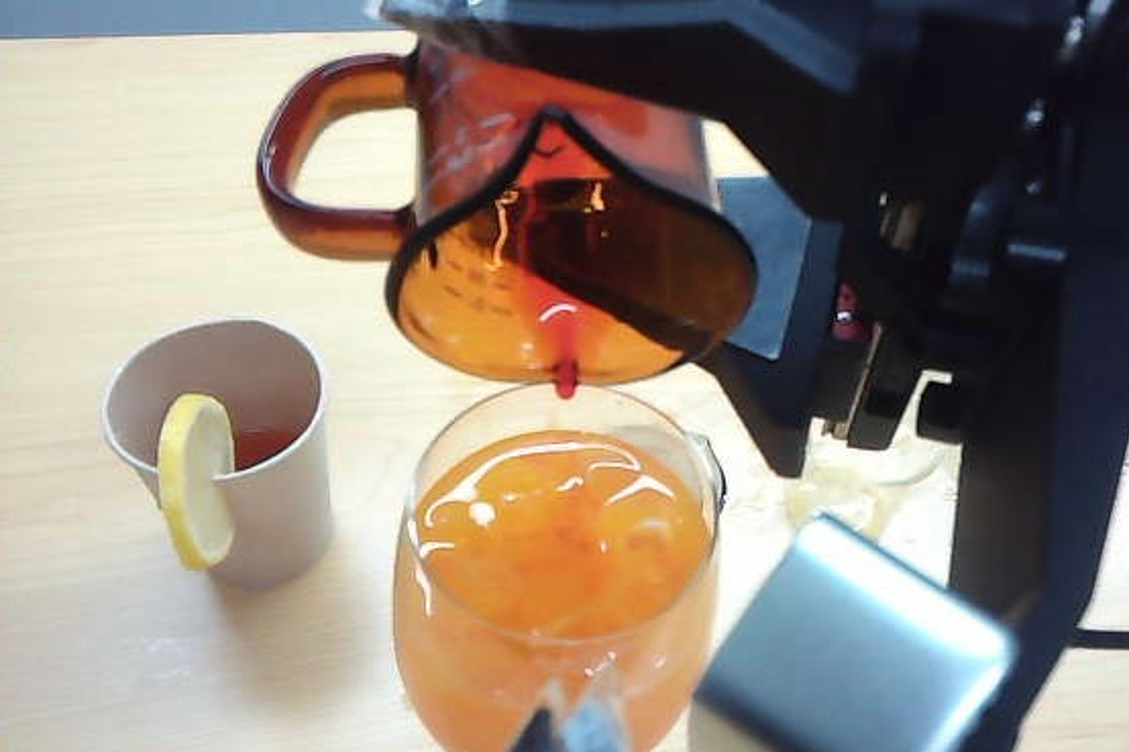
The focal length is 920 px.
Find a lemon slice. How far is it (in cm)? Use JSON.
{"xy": [192, 477], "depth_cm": 29.0}
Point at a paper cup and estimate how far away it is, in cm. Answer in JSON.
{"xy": [284, 514], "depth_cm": 34.4}
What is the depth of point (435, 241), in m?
0.13
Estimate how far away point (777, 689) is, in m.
0.09
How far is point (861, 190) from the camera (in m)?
0.11
